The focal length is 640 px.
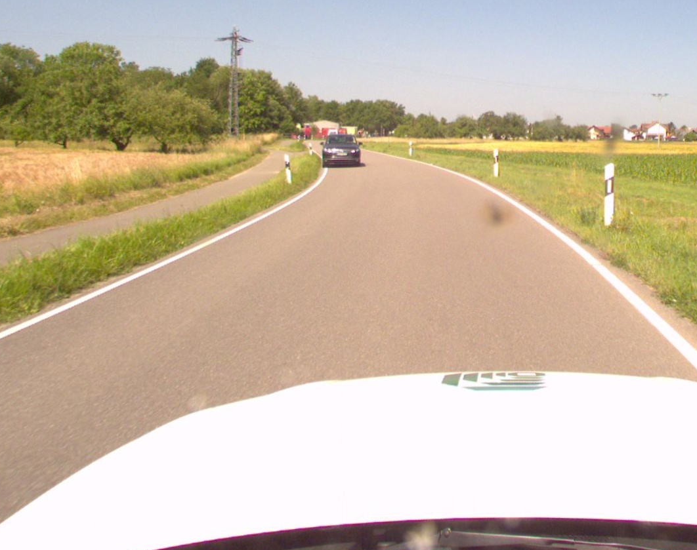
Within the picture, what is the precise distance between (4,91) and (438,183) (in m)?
76.8

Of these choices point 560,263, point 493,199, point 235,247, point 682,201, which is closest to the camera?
point 560,263

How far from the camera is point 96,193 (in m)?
18.1

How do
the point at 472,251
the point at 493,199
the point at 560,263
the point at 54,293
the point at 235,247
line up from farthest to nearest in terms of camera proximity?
the point at 493,199 > the point at 235,247 > the point at 472,251 > the point at 54,293 > the point at 560,263

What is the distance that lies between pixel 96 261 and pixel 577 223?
6602mm

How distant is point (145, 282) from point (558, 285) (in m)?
4.58

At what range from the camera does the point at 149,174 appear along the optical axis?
2251 cm

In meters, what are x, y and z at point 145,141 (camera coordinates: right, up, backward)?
(-14.06, 9.64, -48.70)

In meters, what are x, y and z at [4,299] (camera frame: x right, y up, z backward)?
(-3.18, -0.13, -7.16)

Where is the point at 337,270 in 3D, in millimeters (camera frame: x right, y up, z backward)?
(-68, 65, -7693)

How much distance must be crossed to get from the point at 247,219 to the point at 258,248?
3.79m

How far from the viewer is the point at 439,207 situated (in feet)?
44.6

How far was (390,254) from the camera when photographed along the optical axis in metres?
8.42

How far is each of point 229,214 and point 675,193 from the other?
55.3 ft

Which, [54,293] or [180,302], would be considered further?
[54,293]

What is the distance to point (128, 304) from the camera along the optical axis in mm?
6854

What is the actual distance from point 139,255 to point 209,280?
2205mm

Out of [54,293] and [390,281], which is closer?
[390,281]

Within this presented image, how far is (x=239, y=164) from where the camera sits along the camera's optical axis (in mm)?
39764

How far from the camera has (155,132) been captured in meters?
49.6

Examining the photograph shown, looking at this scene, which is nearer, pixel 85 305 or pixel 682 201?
pixel 85 305

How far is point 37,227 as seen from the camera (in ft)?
46.5

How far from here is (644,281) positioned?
610cm
